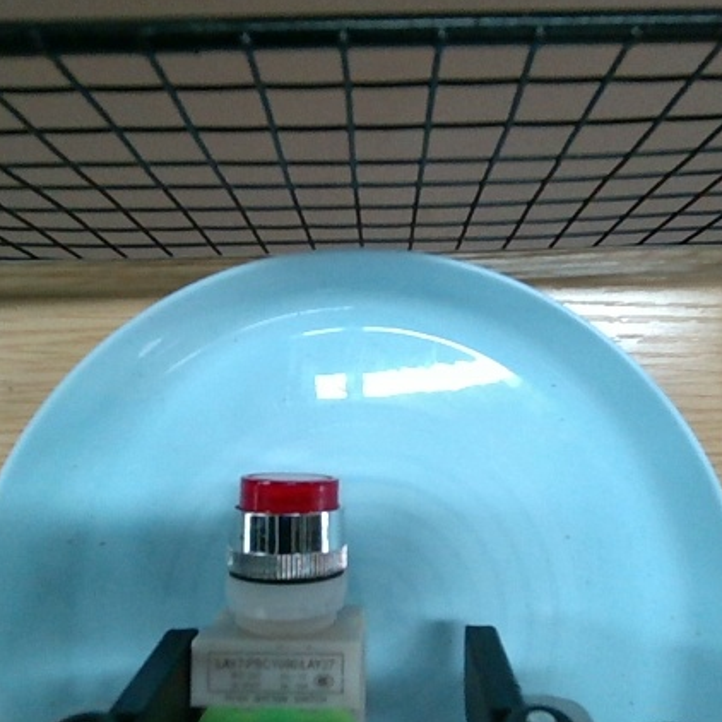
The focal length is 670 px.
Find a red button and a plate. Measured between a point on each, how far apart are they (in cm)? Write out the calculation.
Red button: pixel (264, 493), depth ≈ 15.3 cm
Plate: pixel (531, 493), depth ≈ 17.4 cm
Gap across the image ≈ 6.7 cm
Depth gap = 17.4 - 15.3 = 2.1 cm
Straight-line distance = √(gap across the image² + depth gap²) = √(6.7² + 2.1²) = 7.0 cm
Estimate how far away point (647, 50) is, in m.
0.11
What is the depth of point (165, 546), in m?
0.17
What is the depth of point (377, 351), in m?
0.17
